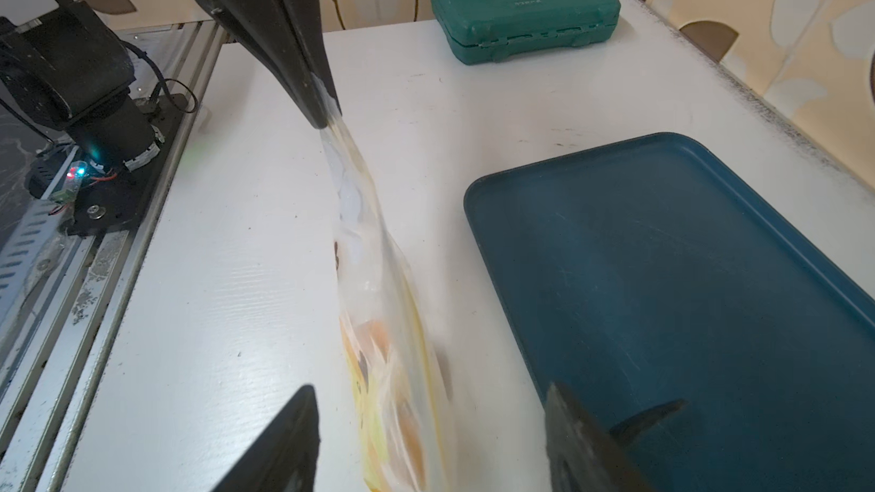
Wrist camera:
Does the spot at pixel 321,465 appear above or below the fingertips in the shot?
In the shot, the spot at pixel 321,465 is below the fingertips.

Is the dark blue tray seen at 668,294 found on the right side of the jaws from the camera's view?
yes

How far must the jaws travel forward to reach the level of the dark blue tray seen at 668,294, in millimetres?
163 millimetres ahead.

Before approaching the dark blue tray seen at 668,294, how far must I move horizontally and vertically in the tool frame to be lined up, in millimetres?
Shift 190 millimetres right and 100 millimetres down.

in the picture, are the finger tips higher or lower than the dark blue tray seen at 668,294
In the picture, the finger tips appear lower than the dark blue tray seen at 668,294.

